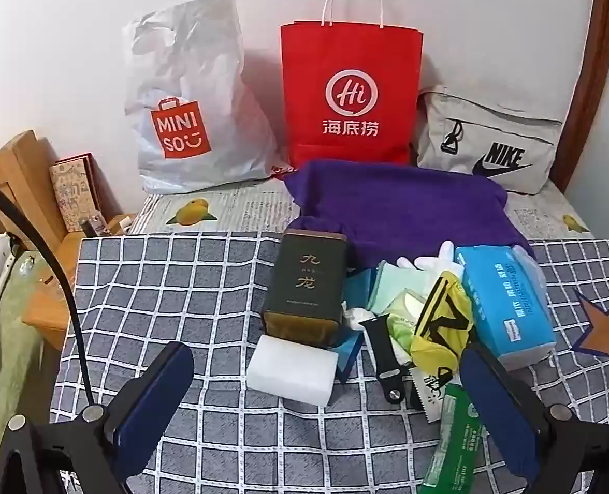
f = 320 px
Tell me if the surface at 211,18 is farther away than the surface at 333,373. (yes/no)
Answer: yes
Can you tell me whether the surface at 579,371 or the surface at 472,113 is closer to the camera?
Answer: the surface at 579,371
distance camera the surface at 144,133
Answer: 458 mm
Camera distance of the surface at 247,353?
Answer: 327 mm
